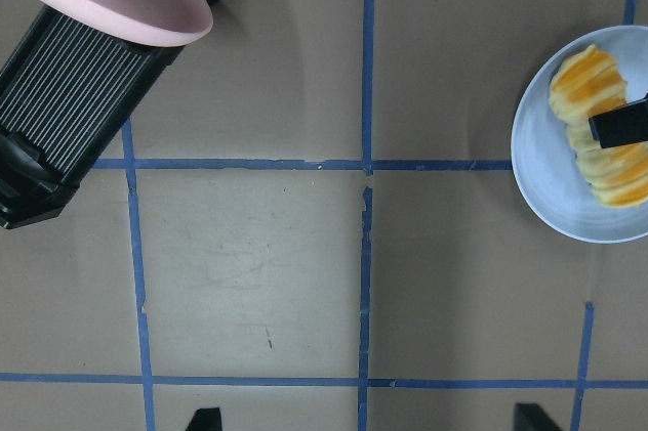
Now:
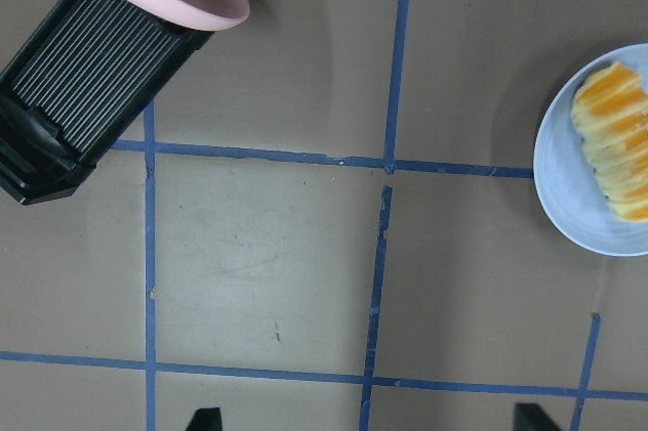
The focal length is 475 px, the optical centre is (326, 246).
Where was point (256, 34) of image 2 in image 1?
[226, 45]
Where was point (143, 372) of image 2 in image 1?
[140, 386]
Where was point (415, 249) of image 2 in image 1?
[400, 248]
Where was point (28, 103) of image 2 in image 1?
[8, 129]
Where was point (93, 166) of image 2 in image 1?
[76, 186]
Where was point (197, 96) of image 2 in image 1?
[172, 111]
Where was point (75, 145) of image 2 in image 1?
[57, 167]
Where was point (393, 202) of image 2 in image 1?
[374, 202]
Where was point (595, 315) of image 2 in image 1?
[588, 305]
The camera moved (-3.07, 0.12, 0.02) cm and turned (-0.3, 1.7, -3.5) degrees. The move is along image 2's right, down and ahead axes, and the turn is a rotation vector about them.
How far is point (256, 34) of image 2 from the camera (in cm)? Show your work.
In image 1: (226, 45)
Lens distortion: small
With the camera's turn undone = (226, 45) rotated by (0.3, -1.7, 3.5) degrees = (224, 35)
Parallax in x = 224 − 256 = -32 px
Pixels from centre = 224 − 326 = -102 px
Depth = (focal length × move right − pixels from centre × move ahead) ÷ parallax = (475 × (-3.07) − (-102) × 0.02) ÷ (-32) = (-1458.25 − (-2.04)) ÷ (-32) = -1456.21 ÷ (-32) = 45.5 cm
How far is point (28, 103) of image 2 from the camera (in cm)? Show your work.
In image 1: (8, 129)
Lens distortion: small
With the camera's turn undone = (8, 129) rotated by (0.3, -1.7, 3.5) degrees = (-5, 104)
Parallax in x = -5 − 28 = -33 px
Pixels from centre = -5 − 326 = -331 px
Depth = (focal length × move right − pixels from centre × move ahead) ÷ parallax = (475 × (-3.07) − (-331) × 0.02) ÷ (-33) = (-1458.25 − (-6.62)) ÷ (-33) = -1451.63 ÷ (-33) = 44.0 cm
